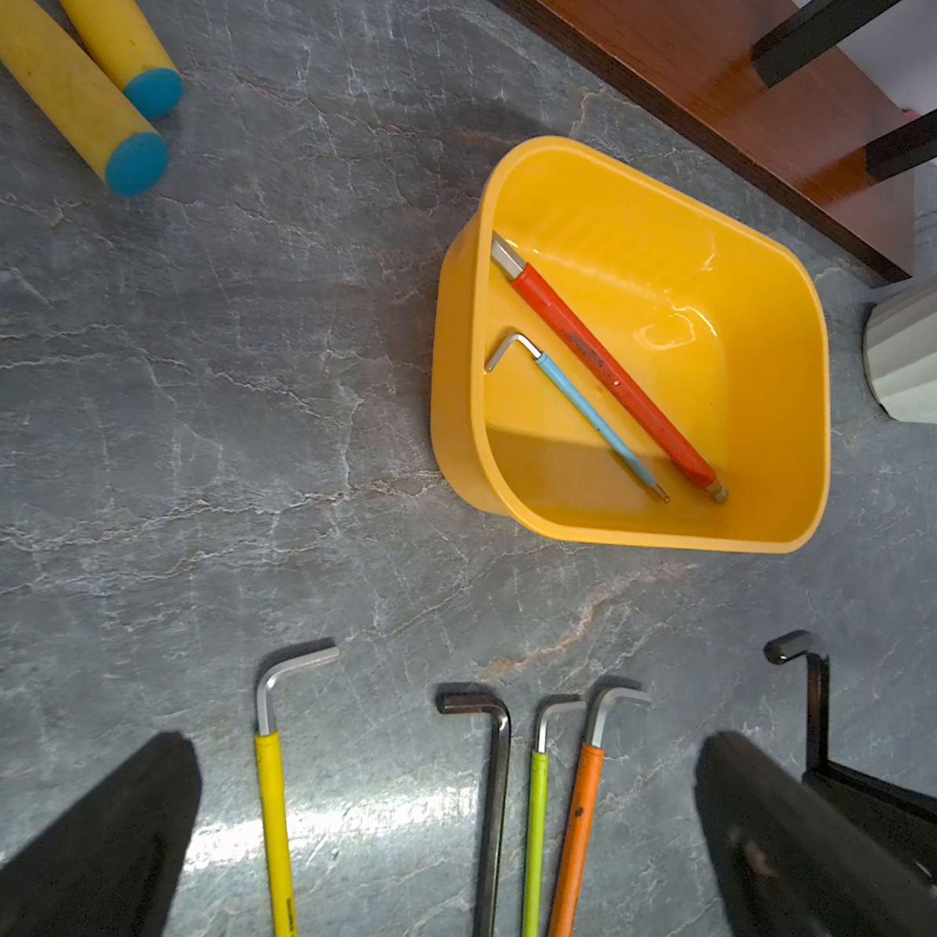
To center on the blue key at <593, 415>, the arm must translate right.
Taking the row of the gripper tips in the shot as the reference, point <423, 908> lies below it.
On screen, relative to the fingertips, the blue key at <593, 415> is higher.
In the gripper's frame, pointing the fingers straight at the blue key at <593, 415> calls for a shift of 0.089 m to the right and 0.025 m down.
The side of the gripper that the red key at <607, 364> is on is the right.
